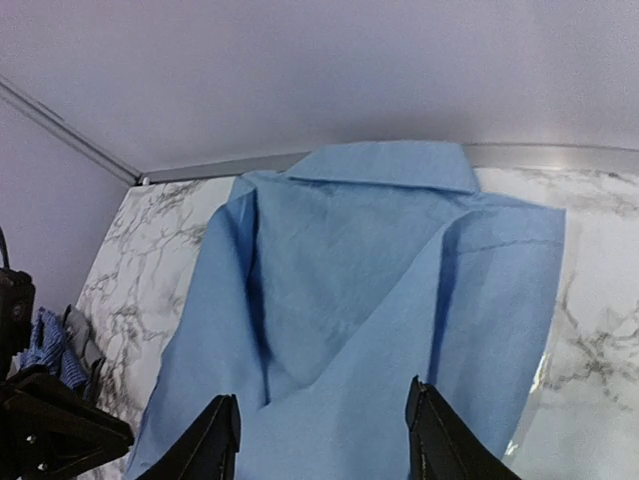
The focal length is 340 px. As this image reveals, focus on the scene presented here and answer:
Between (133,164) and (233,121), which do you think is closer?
(233,121)

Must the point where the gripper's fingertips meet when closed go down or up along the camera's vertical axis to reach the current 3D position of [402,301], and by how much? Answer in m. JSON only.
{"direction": "up", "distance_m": 0.022}

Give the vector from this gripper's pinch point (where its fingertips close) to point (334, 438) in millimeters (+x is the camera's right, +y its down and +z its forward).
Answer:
(10, 44, 52)

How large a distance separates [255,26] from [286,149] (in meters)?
0.15

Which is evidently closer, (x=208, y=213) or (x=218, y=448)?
(x=218, y=448)

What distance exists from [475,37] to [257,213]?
19.6 cm

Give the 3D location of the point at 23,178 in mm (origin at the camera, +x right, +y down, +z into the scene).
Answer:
(-558, -115, 498)

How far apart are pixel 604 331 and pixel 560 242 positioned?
5.1cm

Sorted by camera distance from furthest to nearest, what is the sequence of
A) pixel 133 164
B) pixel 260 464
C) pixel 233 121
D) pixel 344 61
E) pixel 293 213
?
pixel 133 164
pixel 233 121
pixel 293 213
pixel 344 61
pixel 260 464

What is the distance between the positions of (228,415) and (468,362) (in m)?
0.11

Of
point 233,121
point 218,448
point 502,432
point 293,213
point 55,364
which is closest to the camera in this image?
point 218,448

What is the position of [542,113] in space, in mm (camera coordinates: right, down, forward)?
(137, -74, 163)

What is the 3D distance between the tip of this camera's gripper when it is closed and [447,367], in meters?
0.08

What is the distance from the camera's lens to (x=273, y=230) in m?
0.24

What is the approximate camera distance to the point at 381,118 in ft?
0.78

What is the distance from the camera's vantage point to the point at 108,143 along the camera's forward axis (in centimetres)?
55.1

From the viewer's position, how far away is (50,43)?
0.28 meters

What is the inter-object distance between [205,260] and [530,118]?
0.24m

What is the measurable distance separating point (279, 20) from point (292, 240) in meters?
0.14

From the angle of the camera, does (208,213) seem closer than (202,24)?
No

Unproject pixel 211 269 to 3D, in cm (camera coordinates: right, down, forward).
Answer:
(-7.2, 2.3, 24.1)

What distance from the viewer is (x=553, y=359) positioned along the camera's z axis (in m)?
0.13

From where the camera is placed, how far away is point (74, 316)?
472 millimetres

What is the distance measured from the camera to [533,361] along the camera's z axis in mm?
131

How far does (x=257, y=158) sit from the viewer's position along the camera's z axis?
1.239 ft

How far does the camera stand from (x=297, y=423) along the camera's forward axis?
162 mm

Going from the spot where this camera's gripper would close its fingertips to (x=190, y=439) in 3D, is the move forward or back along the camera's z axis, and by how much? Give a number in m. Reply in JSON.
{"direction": "back", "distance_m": 0.026}
